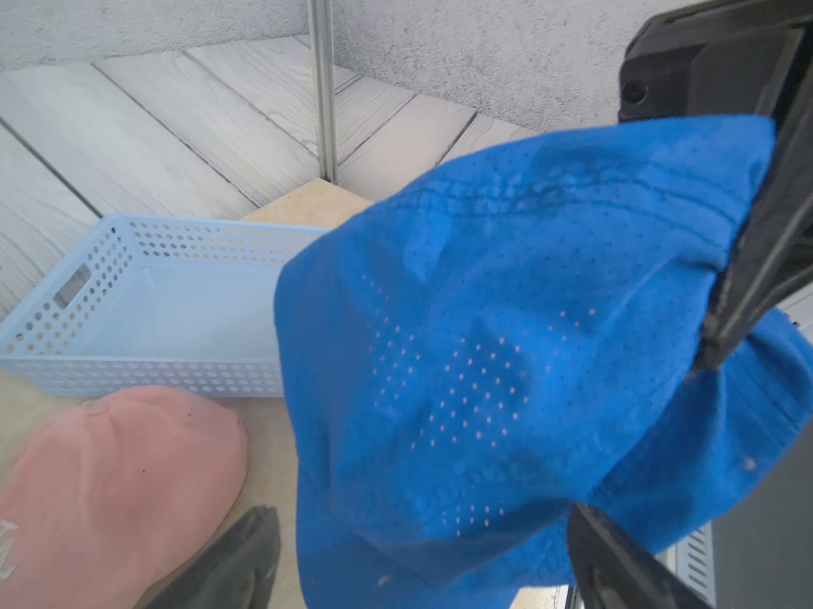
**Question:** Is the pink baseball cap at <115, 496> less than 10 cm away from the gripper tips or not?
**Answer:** no

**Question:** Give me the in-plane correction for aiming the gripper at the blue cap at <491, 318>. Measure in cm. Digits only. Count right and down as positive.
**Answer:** (1.9, -5.1)

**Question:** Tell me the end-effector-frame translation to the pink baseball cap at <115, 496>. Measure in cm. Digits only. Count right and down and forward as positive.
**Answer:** (-22.8, 13.9, 11.4)

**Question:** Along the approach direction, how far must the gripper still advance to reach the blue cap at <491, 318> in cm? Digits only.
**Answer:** 1.4

